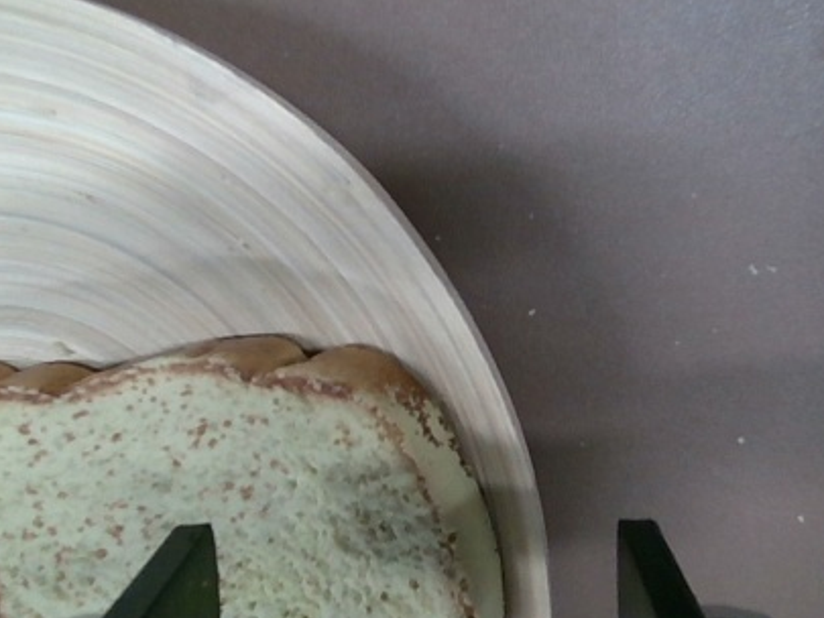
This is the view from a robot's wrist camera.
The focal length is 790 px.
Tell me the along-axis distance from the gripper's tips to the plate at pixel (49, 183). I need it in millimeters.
Approx. 49 mm.

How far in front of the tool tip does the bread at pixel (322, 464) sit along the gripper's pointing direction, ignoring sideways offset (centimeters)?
That'd be 1.3 cm.

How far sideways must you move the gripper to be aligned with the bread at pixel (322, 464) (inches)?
0.9 in left, approximately.

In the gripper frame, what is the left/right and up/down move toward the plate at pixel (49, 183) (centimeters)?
It's 9.8 cm left and 7.4 cm up in the gripper's frame.

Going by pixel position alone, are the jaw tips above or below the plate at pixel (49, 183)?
The jaw tips appear below the plate at pixel (49, 183) in the picture.

